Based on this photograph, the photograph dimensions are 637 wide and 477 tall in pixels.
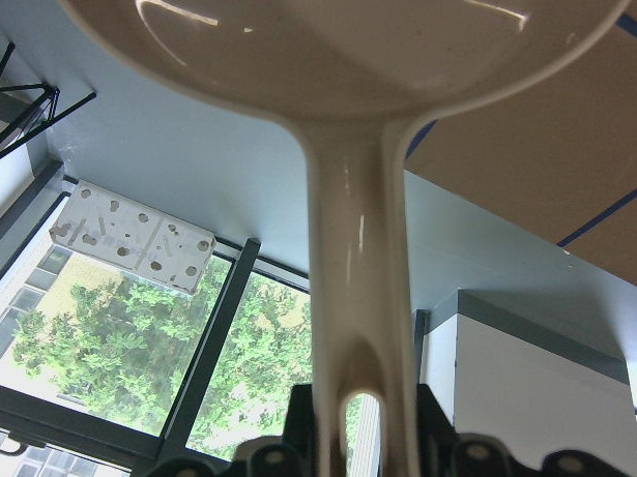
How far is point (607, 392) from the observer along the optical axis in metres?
2.028

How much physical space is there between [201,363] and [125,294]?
1.526ft

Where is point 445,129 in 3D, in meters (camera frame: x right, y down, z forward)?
(0.134, -0.115, 0.506)

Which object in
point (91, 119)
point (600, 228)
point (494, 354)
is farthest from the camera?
point (494, 354)

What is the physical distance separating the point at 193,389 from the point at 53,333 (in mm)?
616

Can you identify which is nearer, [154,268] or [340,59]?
[340,59]

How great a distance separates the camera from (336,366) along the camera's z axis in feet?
0.465

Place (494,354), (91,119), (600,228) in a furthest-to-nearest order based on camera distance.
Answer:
(494,354), (91,119), (600,228)

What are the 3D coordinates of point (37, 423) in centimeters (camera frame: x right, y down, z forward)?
(-91.0, 60.1, 155.4)

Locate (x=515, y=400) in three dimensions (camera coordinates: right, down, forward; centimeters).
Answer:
(76.1, 62.9, 184.4)

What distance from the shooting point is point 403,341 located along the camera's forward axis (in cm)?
14.4

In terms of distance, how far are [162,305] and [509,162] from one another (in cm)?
186.6

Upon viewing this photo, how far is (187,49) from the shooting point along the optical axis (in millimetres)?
185

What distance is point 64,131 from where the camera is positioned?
1833 millimetres

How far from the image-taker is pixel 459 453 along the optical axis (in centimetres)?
10.9

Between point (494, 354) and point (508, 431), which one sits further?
point (494, 354)

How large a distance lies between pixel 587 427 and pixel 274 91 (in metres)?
2.211

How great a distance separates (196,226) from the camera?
6.938 ft

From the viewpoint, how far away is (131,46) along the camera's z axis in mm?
170

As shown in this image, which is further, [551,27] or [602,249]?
[602,249]

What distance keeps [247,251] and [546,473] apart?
2.128m

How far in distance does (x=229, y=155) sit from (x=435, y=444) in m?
1.655

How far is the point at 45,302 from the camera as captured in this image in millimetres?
1976
